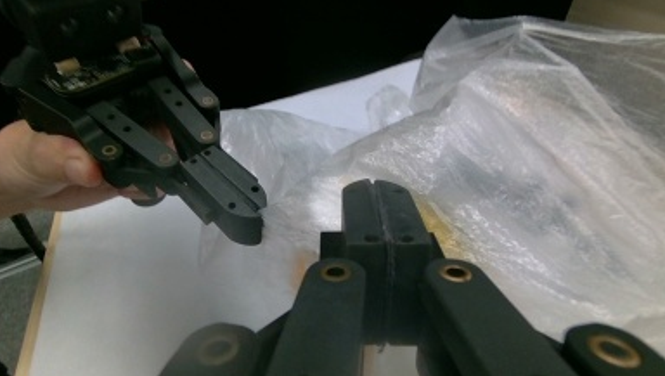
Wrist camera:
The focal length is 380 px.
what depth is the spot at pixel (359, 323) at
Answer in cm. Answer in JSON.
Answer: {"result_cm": 5.8}
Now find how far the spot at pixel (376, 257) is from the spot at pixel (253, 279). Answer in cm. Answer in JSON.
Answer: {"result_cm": 25.8}
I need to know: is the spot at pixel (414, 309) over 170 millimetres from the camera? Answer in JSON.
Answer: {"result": false}
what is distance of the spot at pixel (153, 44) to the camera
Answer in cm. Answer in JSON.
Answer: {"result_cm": 20.0}
